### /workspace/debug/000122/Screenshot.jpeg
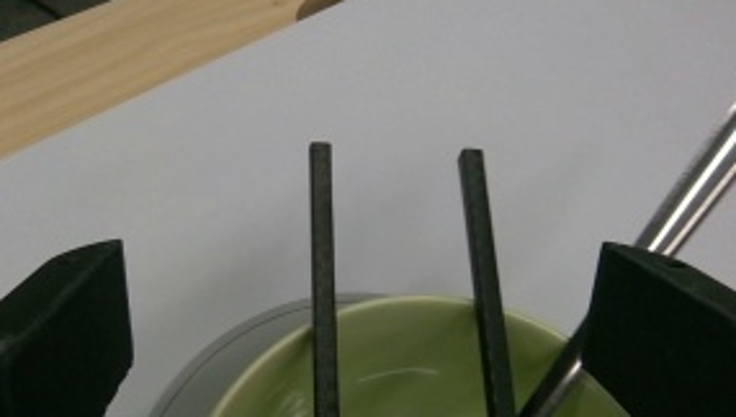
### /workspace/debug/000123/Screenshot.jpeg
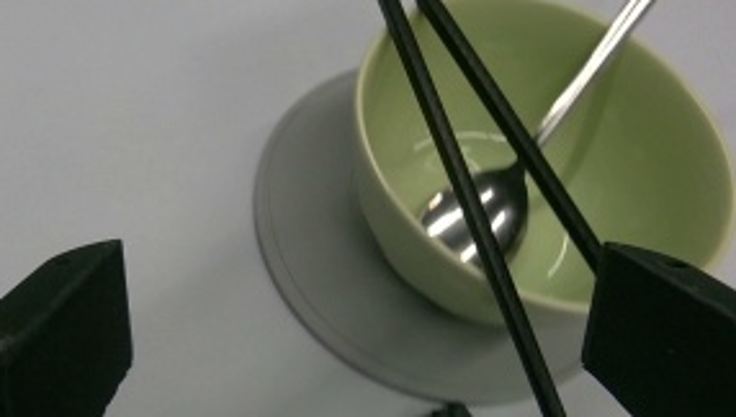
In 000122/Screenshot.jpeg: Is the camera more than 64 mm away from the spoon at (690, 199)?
yes

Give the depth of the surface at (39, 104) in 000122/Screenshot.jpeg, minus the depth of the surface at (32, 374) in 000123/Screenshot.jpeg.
209 mm

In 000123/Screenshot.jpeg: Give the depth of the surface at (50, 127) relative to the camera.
219 mm

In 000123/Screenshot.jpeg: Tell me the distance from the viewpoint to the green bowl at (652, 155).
213 mm

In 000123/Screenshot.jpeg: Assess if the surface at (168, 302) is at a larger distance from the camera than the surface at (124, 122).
no

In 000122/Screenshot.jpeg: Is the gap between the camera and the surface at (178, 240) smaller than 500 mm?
yes

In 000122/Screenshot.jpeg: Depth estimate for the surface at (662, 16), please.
341 mm

